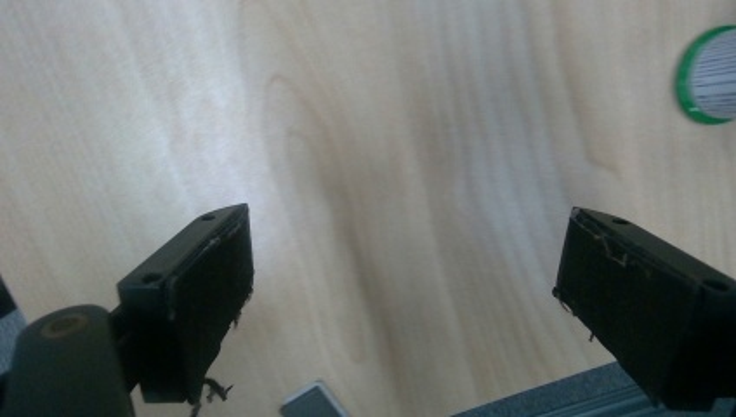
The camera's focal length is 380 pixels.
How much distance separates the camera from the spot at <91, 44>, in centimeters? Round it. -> 13 cm
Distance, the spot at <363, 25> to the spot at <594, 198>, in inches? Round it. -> 5 in
